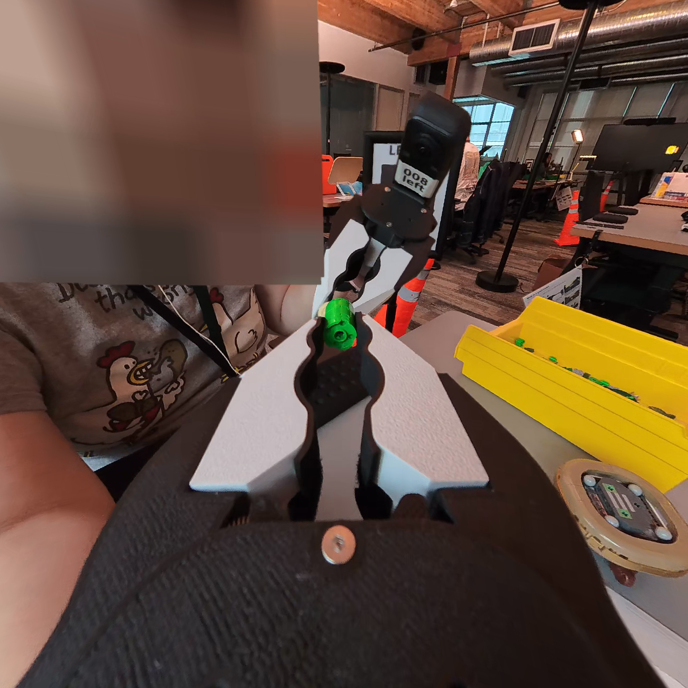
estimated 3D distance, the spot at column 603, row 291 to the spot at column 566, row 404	64 inches
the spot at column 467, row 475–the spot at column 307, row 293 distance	17 inches
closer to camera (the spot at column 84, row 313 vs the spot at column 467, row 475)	the spot at column 467, row 475
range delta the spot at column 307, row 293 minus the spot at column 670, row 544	9 inches
